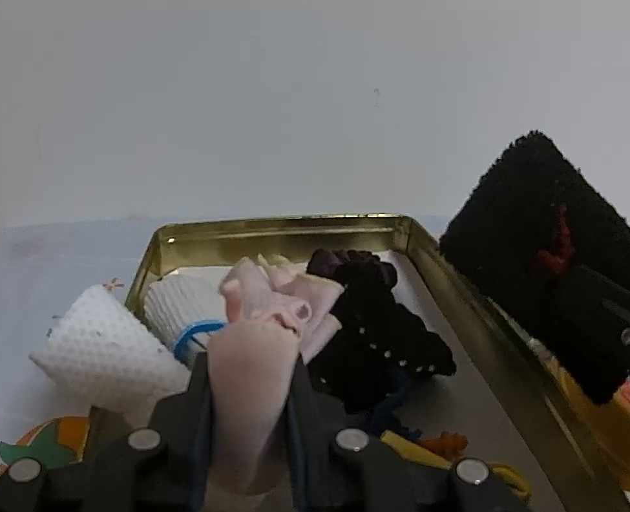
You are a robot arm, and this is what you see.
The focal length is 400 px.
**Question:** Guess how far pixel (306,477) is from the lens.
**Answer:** Somewhere near 7.0 cm.

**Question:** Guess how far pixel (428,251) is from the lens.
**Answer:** Somewhere near 31.7 cm.

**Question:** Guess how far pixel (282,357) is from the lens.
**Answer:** Somewhere near 10.3 cm.

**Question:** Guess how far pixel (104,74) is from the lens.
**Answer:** Somewhere near 32.4 cm.

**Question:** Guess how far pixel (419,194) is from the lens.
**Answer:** Somewhere near 42.4 cm.

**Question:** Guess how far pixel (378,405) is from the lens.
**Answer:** Somewhere near 18.5 cm.

